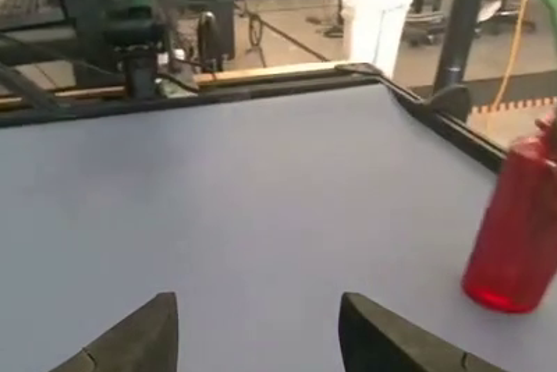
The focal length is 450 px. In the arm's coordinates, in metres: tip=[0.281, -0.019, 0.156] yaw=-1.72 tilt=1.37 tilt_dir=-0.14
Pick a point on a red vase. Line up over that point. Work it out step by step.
Red vase: pixel (532, 225)
Where the gripper would land: below the image
Gap right in the image ≈ 0.180 m
Gap up in the image ≈ 0.155 m
Image right, in the arm's axes = (cos(yaw), sin(yaw)) = (cos(-1.72), sin(-1.72)) = (-0.149, -0.989)
Image up, in the arm's axes = (-sin(yaw), cos(yaw)) = (0.989, -0.149)
Move = gap right × image right + gap up × image up = 0.180 × (-0.149, -0.989) + 0.155 × (0.989, -0.149) = (0.126, -0.201) m
New position = tip + move = (0.281, -0.019) + (0.126, -0.201) = (0.407, -0.220) m
Distance to move = √(0.126² + (-0.201)²) = 0.237 m
Lined up before moving (within 0.02 m)? 0.237 ≥ 0.02, so no
